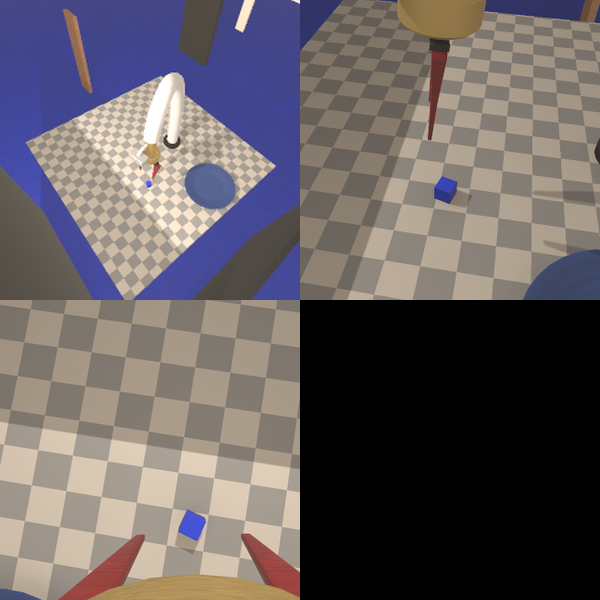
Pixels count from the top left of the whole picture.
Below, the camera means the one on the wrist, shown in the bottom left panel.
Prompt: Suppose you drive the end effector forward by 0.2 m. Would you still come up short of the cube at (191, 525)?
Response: No.

